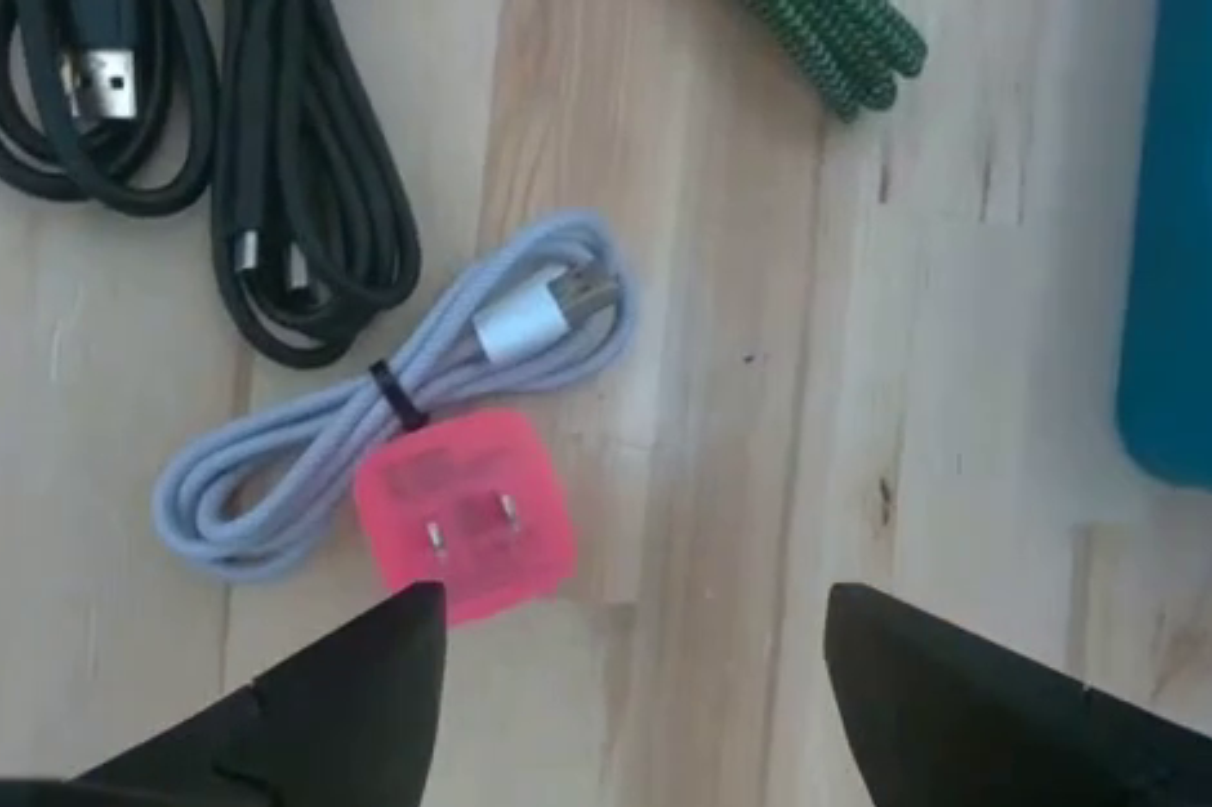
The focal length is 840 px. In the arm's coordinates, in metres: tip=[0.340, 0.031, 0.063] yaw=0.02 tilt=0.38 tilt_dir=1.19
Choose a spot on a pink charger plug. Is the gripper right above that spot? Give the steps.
Pink charger plug: at (460, 524)
Spot straight below the gripper: (585, 572)
Offset right in the image ≈ -0.022 m
Offset up in the image ≈ 0.008 m
Image right, in the arm's axes = (cos(yaw), sin(yaw)) = (cos(0.02), sin(0.02)) = (1.000, 0.020)
Image up, in the arm's axes = (-sin(yaw), cos(yaw)) = (-0.020, 1.000)
Move = offset right · image right + offset up · image up = -0.022 · (1.000, 0.020) + 0.008 · (-0.020, 1.000) = (-0.022, 0.008) m
Goal = tip + move = (0.340, 0.031) + (-0.022, 0.008) = (0.318, 0.039) m
Length of the move = √((-0.022)² + 0.008²) = 0.023 m
Lined up (within 0.02 m)? 0.023 ≥ 0.02, so no
